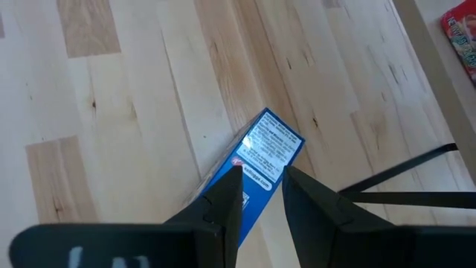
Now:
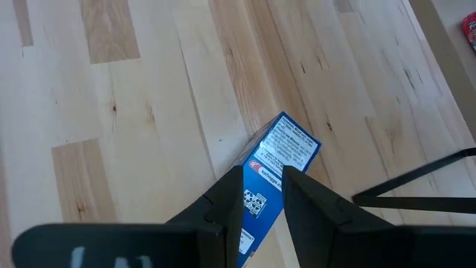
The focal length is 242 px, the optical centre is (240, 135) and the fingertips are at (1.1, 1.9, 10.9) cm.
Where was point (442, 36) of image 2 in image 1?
[424, 36]
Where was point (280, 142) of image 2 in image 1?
[263, 139]
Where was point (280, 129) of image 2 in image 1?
[263, 126]
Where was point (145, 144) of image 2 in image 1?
[127, 142]
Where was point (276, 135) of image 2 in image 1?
[259, 132]
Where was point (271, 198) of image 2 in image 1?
[254, 195]
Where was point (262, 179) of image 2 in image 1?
[246, 176]
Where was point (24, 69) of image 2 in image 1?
out of view
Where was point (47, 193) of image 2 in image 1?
[21, 193]
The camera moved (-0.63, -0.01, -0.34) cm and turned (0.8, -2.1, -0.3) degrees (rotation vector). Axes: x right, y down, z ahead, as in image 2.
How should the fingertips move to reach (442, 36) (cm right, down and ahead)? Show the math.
In image 1: (424, 36)
Lens distortion: small
Without the rotation = (424, 36) rotated by (-0.8, 2.1, 0.3) degrees = (438, 38)
Disparity in x = 438 − 442 = -4 px, too small to triangulate
Estimated depth ≈ 15.4 cm
Right of the camera ≈ 13.1 cm
Down from the camera ≈ -6.4 cm
Offset = (right, down, depth) − fingertips = (13.1, -6.4, 15.4) − (1.1, 1.9, 10.9) = (12.0, -8.3, 4.5) cm
Between the fingers? no
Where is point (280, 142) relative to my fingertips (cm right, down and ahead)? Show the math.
In image 1: (263, 139)
Lens distortion: small
Without the rotation = (263, 139) rotated by (-0.8, 2.1, 0.3) degrees = (272, 143)
Disparity in x = 272 − 280 = -8 px, too small to triangulate
Estimated depth ≈ 18.6 cm
Right of the camera = (x − centre x) × depth / focal length = (280 − 240) × 18.6 / 242 = 3.1 cm
Down from the camera = (y − centre y) × depth / focal length = (142 − 135) × 18.6 / 242 = 0.5 cm
Offset = (right, down, depth) − fingertips = (3.1, 0.5, 18.6) − (1.1, 1.9, 10.9) = (2.0, -1.4, 7.7) cm
Between the fingers? no
